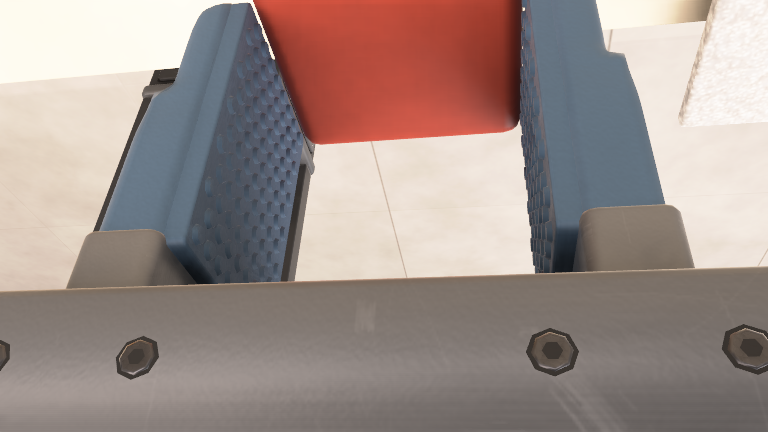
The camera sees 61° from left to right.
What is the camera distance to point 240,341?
0.069 meters

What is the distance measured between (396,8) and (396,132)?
32 millimetres

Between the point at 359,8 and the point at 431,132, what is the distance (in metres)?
0.034

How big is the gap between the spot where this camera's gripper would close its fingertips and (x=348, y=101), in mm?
12

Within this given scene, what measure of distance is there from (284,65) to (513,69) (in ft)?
0.145

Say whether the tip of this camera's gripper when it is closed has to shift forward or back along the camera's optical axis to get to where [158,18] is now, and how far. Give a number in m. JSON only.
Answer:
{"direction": "forward", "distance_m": 0.189}

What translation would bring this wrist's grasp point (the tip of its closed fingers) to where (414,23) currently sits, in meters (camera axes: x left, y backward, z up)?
(-0.003, 0.013, 0.005)

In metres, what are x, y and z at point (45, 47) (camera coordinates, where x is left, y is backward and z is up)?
(0.175, -0.336, 0.087)

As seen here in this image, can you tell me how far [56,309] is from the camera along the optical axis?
7.5cm

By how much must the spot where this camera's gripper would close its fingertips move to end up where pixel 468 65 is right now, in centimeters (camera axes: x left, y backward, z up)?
(-1.3, 0.5, -0.1)

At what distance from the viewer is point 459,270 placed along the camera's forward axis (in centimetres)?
193.9

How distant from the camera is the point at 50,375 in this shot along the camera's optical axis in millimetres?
70

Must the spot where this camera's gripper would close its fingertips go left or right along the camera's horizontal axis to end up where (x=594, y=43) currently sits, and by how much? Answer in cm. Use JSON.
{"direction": "right", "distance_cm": 2.8}

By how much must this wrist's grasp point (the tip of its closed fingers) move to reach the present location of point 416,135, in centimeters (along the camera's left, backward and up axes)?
(-0.4, -1.2, -1.2)

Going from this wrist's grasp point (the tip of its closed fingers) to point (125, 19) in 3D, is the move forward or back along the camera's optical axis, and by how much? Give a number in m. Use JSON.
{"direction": "forward", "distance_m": 0.190}

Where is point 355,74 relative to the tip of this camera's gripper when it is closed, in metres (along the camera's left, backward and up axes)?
(0.008, 0.002, -0.002)

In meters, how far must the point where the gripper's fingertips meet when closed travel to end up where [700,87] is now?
0.234

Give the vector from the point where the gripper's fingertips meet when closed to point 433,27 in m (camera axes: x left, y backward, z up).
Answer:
(-0.006, 0.012, 0.004)

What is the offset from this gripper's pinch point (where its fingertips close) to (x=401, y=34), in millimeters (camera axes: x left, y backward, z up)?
(0, 10, 4)

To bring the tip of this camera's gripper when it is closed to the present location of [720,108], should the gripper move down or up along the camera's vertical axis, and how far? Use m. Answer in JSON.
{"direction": "up", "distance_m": 0.023}
